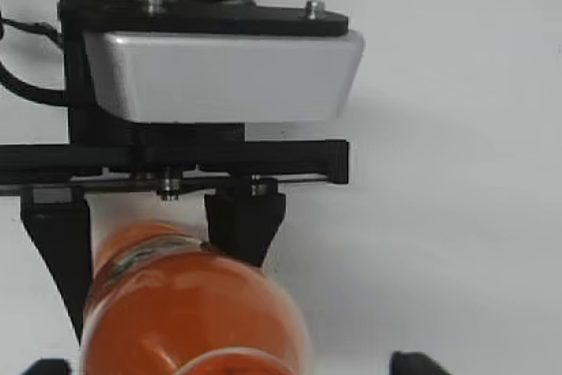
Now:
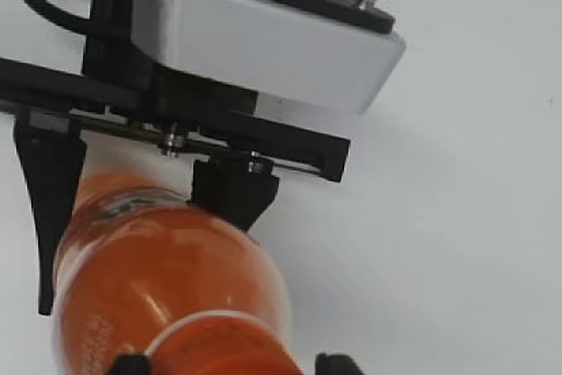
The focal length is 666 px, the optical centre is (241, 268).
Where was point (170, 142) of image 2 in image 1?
[167, 187]
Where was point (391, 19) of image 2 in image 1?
[345, 20]
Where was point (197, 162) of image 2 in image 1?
[207, 196]
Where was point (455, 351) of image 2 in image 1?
[520, 321]
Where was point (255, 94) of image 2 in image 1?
[238, 124]
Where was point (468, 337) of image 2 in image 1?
[531, 304]
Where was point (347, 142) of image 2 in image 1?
[345, 142]
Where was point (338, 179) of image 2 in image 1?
[345, 180]
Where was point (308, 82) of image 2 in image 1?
[275, 102]
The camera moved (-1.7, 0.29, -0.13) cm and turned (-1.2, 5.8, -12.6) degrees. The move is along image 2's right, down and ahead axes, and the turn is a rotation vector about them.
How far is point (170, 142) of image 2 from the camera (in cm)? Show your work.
In image 1: (167, 187)
Lens distortion: small
Without the rotation = (167, 187) rotated by (1.2, -5.8, 12.6) degrees = (119, 150)
Disparity in x = 119 - 170 = -51 px
Pixels from centre = 119 - 241 = -122 px
Depth = (focal length * move right - pixels from centre * move ahead) / disparity = (666 * (-1.7) - (-122) * (-0.13)) / (-51) = (-1132.2 - 15.86) / (-51) = -1148.06 / (-51) = 22.5 cm
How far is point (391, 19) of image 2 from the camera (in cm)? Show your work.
In image 1: (345, 20)
Lens distortion: small
Without the rotation = (345, 20) rotated by (1.2, -5.8, 12.6) degrees = (330, 29)
Disparity in x = 330 - 391 = -61 px
Pixels from centre = 330 - 241 = 89 px
Depth = (focal length * move right - pixels from centre * move ahead) / disparity = (666 * (-1.7) - 89 * (-0.13)) / (-61) = (-1132.2 - (-11.57)) / (-61) = -1120.63 / (-61) = 18.4 cm
